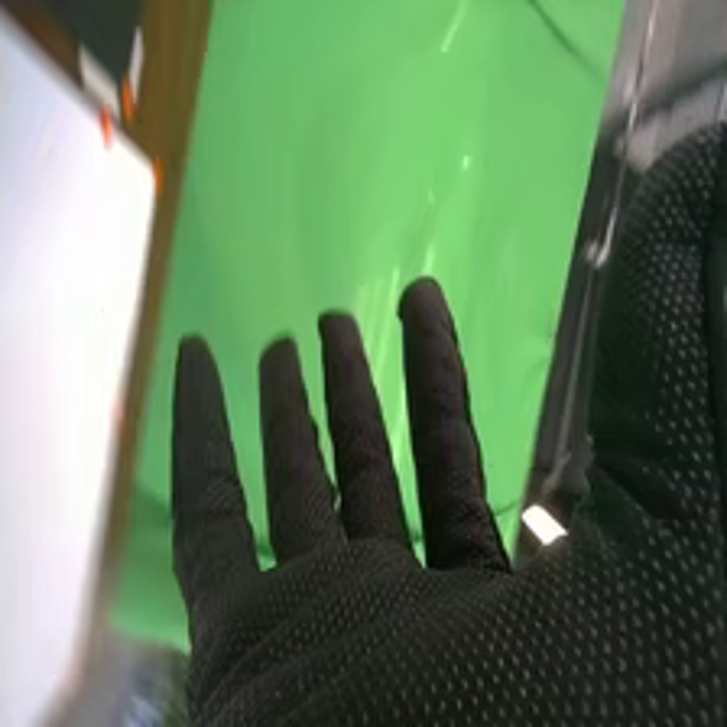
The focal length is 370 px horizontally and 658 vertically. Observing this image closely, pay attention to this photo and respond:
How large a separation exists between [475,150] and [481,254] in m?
0.182

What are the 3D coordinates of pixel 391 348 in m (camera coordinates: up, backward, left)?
(0.021, -1.135, -0.074)

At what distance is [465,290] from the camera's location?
1.152 m

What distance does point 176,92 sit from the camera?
35.6 centimetres

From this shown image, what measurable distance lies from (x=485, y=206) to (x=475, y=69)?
0.779ft

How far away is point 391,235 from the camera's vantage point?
110.9cm

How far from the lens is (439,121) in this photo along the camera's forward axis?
3.675 ft

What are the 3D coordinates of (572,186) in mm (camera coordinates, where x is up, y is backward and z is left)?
(325, -1205, -680)

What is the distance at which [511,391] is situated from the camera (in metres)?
1.219

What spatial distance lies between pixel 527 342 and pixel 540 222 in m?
0.222

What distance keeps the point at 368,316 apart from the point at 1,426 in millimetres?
914

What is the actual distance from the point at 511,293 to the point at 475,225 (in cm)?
17.4

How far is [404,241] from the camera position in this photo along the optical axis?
111.4cm

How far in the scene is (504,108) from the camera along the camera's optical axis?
1.152 metres

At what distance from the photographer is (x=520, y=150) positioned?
1164 mm

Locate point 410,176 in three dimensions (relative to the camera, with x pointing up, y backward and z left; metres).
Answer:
(0.314, -1.109, -0.131)

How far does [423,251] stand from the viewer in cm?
112.3

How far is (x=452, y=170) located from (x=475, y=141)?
92mm
